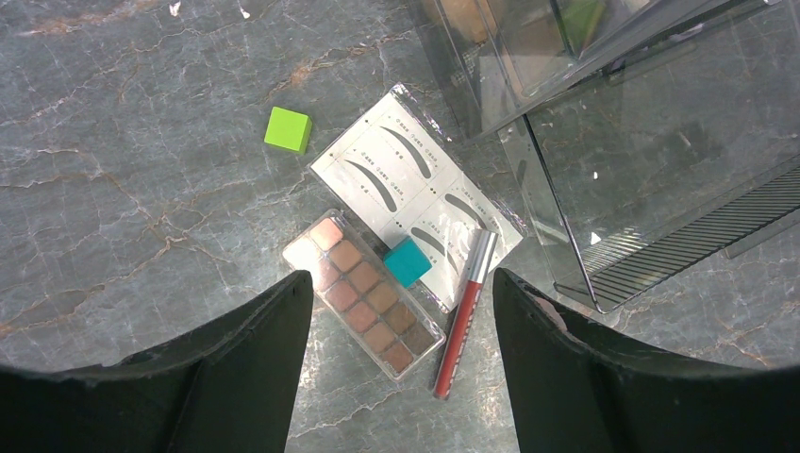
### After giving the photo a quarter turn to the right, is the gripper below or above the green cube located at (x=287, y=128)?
below

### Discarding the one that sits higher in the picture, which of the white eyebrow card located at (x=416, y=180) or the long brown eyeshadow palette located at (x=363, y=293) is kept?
the long brown eyeshadow palette

